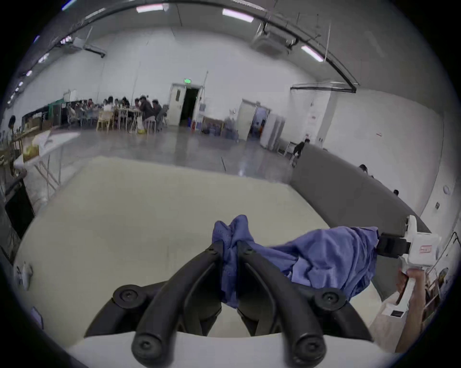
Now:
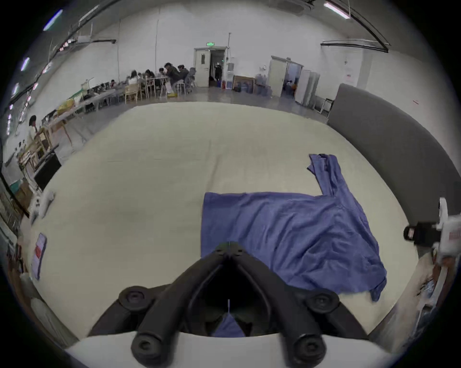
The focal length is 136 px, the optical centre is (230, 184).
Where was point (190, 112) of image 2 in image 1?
[148, 187]
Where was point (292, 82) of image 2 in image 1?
[259, 123]
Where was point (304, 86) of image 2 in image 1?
[270, 130]
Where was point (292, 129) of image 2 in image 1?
[249, 209]
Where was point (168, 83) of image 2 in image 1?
[140, 117]
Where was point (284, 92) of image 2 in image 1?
[250, 135]
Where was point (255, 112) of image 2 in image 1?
[215, 184]
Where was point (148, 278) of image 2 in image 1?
out of view
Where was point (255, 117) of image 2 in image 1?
[214, 195]
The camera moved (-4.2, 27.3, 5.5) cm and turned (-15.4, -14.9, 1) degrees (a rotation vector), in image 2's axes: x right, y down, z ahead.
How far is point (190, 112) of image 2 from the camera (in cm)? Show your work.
Match in image 1: (148, 187)
Lens distortion: too large to triangulate
Estimated depth ≈ 77.6 cm
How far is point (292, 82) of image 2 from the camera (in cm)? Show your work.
Match in image 1: (259, 123)
Lens distortion: too large to triangulate
Estimated depth ≈ 571.8 cm
